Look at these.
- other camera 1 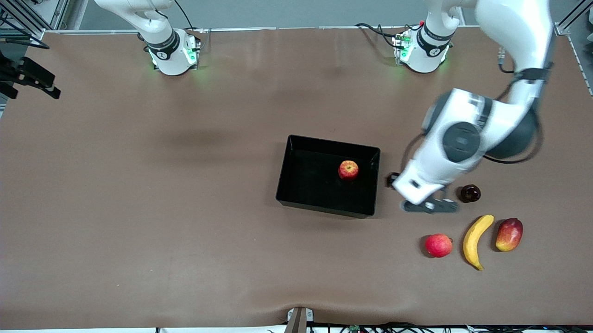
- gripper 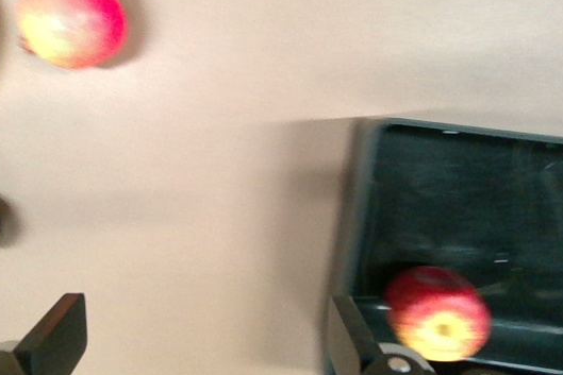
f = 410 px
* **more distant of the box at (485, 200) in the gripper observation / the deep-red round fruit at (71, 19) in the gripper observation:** the box
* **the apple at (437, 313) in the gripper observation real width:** 0.072 metres
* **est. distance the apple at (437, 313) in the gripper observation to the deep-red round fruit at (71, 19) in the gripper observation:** 0.358 metres
